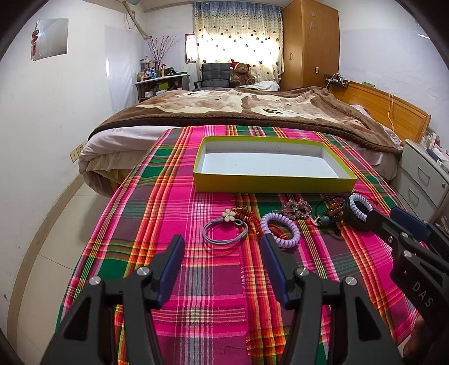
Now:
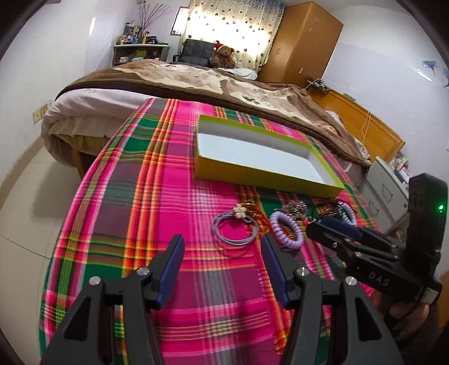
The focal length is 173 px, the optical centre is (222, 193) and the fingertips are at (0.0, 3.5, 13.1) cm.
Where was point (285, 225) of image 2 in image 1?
[280, 225]
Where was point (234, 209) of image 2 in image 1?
[223, 214]
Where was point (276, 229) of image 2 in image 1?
[264, 229]
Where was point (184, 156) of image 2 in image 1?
[191, 175]
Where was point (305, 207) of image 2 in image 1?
[307, 205]
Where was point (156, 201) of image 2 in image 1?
[161, 213]
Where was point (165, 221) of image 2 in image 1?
[166, 229]
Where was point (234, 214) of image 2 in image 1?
[224, 218]
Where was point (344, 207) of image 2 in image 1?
[358, 198]
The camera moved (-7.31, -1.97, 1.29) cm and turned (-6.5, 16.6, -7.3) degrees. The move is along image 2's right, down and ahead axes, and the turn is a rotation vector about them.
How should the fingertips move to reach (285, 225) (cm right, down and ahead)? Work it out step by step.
Match in image 1: (280, 225)
Lens distortion: small
With the camera's turn undone = (280, 225) rotated by (6.5, -16.6, 7.3) degrees = (224, 207)
Parallax in x = 224 - 285 = -61 px
Pixels from centre = 224 - 222 = 2 px
Depth = (focal length × move right - pixels from centre × move ahead) / parallax = (173 × (-7.31) - 2 × 1.29) / (-61) = (-1264.63 - 2.58) / (-61) = -1267.21 / (-61) = 20.8 cm
Right of the camera ≈ 8.0 cm
Down from the camera ≈ 4.2 cm
From the fingertips = (right, down, depth) - fingertips = (8.0, 4.2, 20.8) - (0.0, 3.5, 13.1) = (8.0, 0.7, 7.7) cm
Between the fingers? no
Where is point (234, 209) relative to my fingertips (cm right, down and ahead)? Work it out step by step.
Match in image 1: (223, 214)
Lens distortion: small
With the camera's turn undone = (223, 214) rotated by (6.5, -16.6, 7.3) degrees = (170, 191)
Parallax in x = 170 - 234 = -64 px
Pixels from centre = 170 - 222 = -52 px
Depth = (focal length × move right - pixels from centre × move ahead) / parallax = (173 × (-7.31) - (-52) × 1.29) / (-64) = (-1264.63 - (-67.08)) / (-64) = -1197.55 / (-64) = 18.7 cm
Right of the camera = (x - centre x) × depth / focal length = (234 - 222) × 18.7 / 173 = 1.3 cm
Down from the camera = (y - centre y) × depth / focal length = (209 - 193) × 18.7 / 173 = 1.7 cm
From the fingertips = (right, down, depth) - fingertips = (1.3, 1.7, 18.7) - (0.0, 3.5, 13.1) = (1.3, -1.8, 5.6) cm
Between the fingers? no
